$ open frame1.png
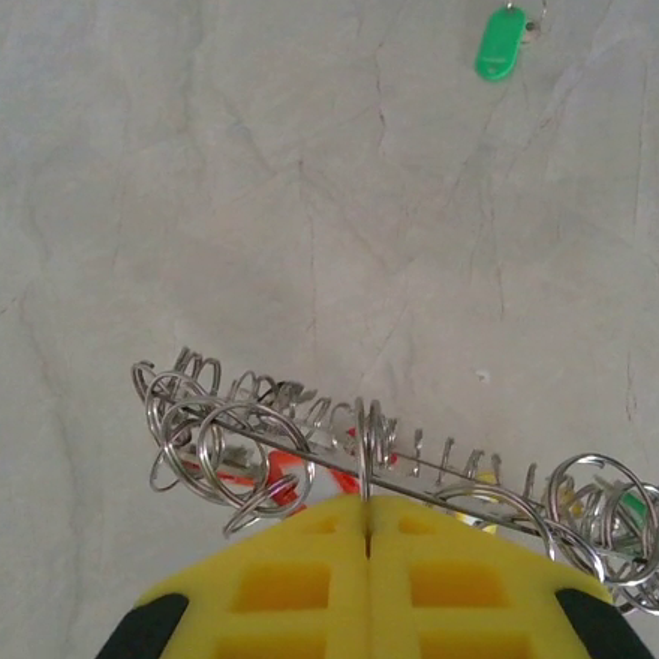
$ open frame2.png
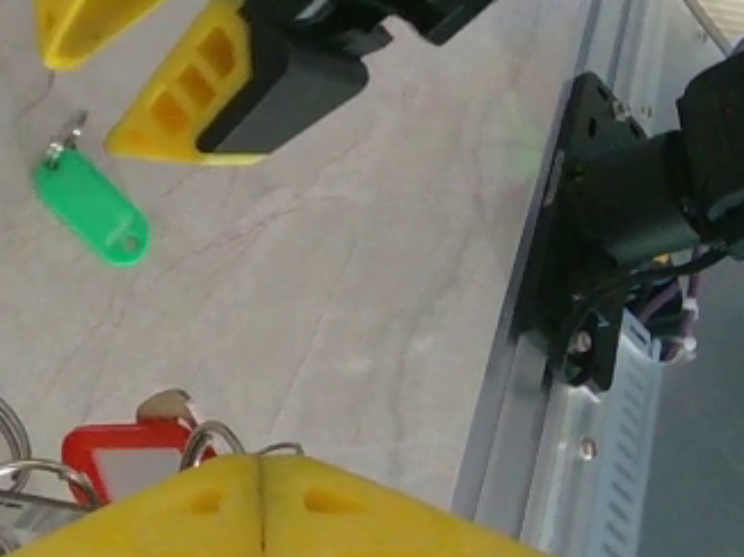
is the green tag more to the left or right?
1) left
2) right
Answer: 1
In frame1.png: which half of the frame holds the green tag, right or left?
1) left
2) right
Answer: 2
